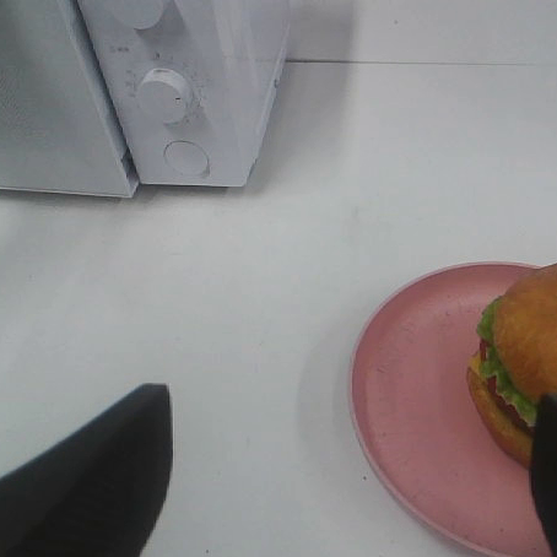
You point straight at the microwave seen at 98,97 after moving 19.5 centimeters to the left and 3.3 centimeters up.
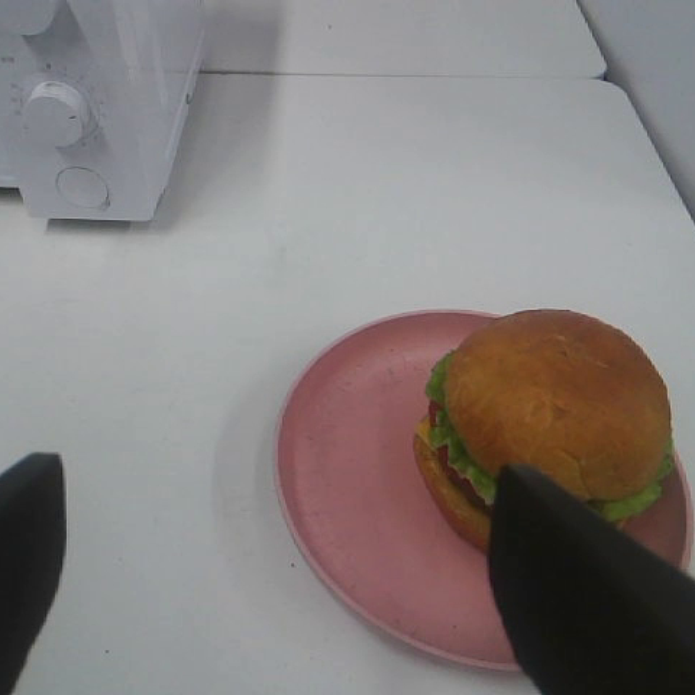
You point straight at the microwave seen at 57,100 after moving 13.5 centimeters to the left and 4.5 centimeters up.
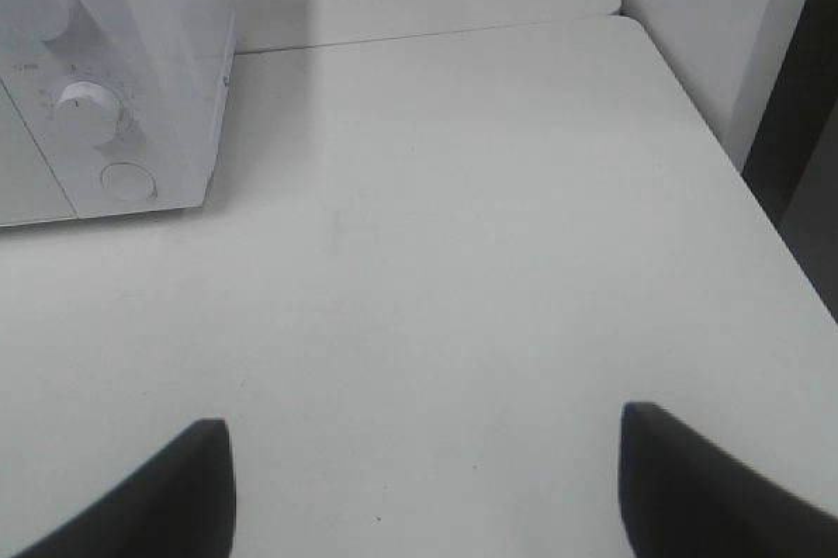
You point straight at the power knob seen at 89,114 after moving 20.2 centimeters to the left and 1.2 centimeters up.
